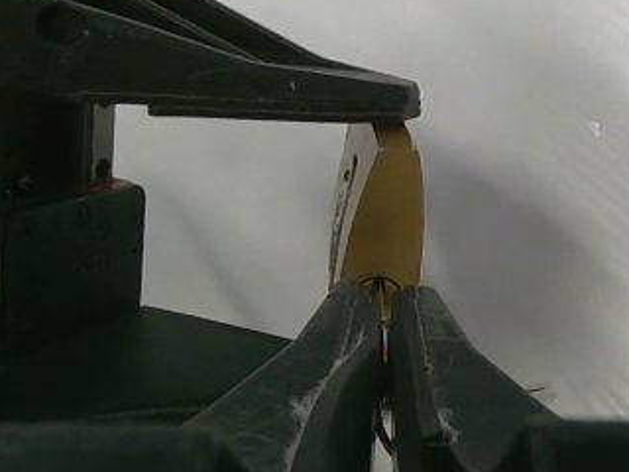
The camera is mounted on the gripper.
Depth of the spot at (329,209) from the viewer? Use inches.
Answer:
The depth is 12.0 in.
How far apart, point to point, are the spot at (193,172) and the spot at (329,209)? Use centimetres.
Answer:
About 8.3 cm, straight-line.
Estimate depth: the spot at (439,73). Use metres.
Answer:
Approximately 0.276 m.
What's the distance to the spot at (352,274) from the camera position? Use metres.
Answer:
I'd estimate 0.170 m.
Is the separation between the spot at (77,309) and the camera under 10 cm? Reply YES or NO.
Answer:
NO
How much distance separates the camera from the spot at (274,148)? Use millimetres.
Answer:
The depth is 328 mm.
